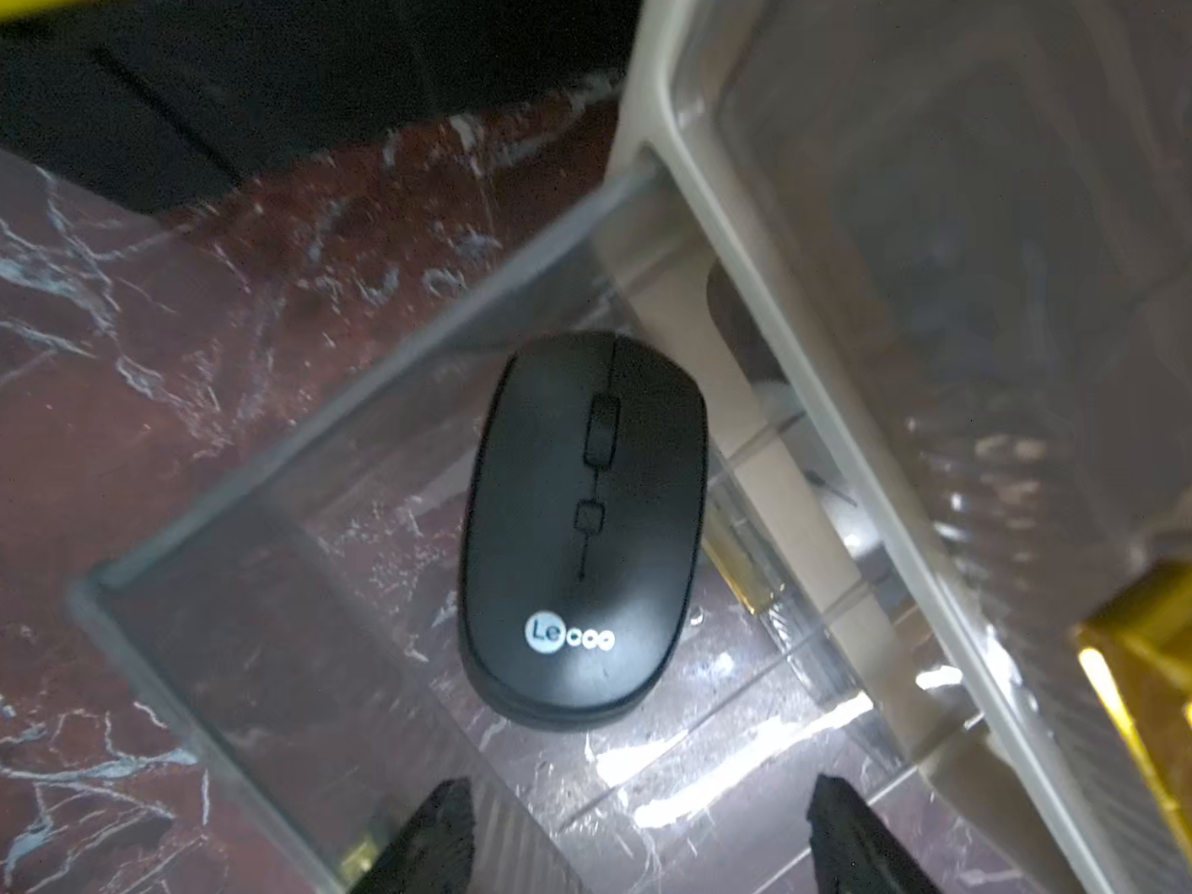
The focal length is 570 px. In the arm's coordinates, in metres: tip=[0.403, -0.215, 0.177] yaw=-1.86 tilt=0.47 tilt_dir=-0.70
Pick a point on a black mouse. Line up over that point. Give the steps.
Black mouse: at (583, 528)
Going straight down, the gripper lands at: (608, 700)
Offset right in the image ≈ -0.005 m
Offset up in the image ≈ 0.038 m
Image right, in the arm's axes = (cos(yaw), sin(yaw)) = (cos(-1.86), sin(-1.86)) = (-0.285, -0.958)
Image up, in the arm's axes = (-sin(yaw), cos(yaw)) = (0.958, -0.285)
Move = offset right × image right + offset up × image up = -0.005 × (-0.285, -0.958) + 0.038 × (0.958, -0.285) = (0.038, -0.006) m
Goal = tip + move = (0.403, -0.215) + (0.038, -0.006) = (0.441, -0.221) m
Length of the move = √(0.038² + (-0.006)²) = 0.038 m
Lined up to begin with (within 0.02 m)? 0.038 ≥ 0.02, so no
